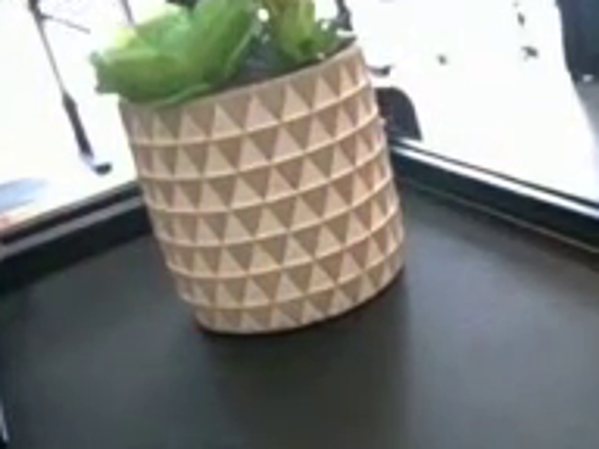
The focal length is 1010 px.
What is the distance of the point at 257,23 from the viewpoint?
502 mm

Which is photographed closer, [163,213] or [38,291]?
[163,213]

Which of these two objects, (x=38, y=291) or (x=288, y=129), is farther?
(x=38, y=291)

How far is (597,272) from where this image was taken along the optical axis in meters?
0.50

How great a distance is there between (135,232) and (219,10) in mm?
268

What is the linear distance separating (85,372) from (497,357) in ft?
0.75

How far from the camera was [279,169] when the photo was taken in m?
0.49

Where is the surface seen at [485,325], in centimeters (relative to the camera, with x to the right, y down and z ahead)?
(8.9, 4.8, 47.5)

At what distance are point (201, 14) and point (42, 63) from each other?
11.022ft

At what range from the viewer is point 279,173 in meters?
0.49

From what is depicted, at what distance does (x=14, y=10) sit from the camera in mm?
3674

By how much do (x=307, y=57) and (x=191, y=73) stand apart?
57 millimetres

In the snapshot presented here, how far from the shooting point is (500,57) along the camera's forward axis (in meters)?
4.13

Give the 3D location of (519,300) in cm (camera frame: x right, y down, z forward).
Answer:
(10.9, 3.7, 49.0)

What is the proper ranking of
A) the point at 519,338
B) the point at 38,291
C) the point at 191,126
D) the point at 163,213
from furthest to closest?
the point at 38,291 → the point at 163,213 → the point at 191,126 → the point at 519,338

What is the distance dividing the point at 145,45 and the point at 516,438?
10.20 inches

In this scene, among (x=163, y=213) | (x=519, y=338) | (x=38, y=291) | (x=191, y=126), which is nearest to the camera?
(x=519, y=338)

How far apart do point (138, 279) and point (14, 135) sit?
3000 millimetres

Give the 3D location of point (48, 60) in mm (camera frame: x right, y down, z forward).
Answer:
(-850, -553, 3686)

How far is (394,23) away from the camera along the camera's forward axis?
4.58 metres

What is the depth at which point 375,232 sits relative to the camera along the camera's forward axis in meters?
0.53

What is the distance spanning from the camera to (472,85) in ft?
12.82
